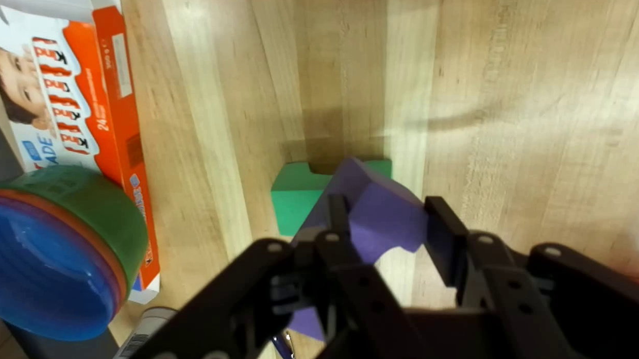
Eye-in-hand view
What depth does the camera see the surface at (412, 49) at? 210mm
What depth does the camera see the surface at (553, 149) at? 224mm
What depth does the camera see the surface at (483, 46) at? 203mm
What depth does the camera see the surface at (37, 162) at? 276mm
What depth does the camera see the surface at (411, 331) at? 76mm
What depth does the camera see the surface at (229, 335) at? 85mm
